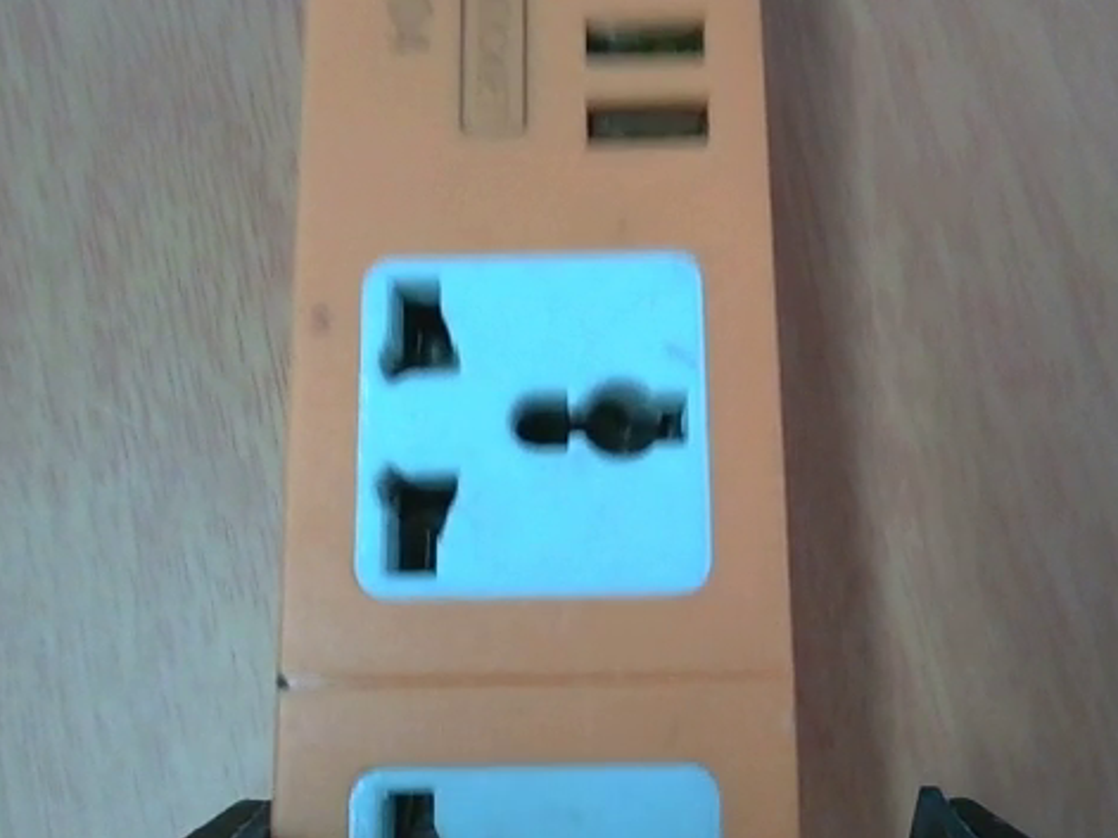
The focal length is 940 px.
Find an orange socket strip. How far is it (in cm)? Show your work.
Location: (475, 127)
Opposite edges: (288, 524), (784, 524)
Apparent size = 784 - 288 = 496 px
Actual size: about 4.8 cm
Distance = focal length * actual size / apparent size = 940 * 4.8 / 496 = 9.1 cm
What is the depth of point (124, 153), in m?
0.129
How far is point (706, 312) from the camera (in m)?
0.093
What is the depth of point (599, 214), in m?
0.095
